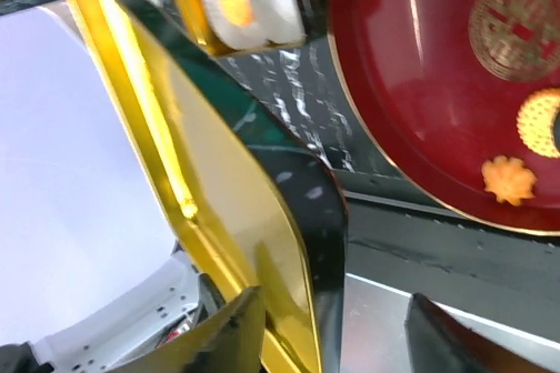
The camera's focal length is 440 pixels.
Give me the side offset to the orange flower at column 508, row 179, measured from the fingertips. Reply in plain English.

14.1 cm to the right to line up with the orange flower at column 508, row 179.

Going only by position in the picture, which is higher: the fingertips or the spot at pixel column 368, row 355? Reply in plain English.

The fingertips are higher in the picture.

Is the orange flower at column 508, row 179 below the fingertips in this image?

No.

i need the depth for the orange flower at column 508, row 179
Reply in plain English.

That's 35.1 cm.

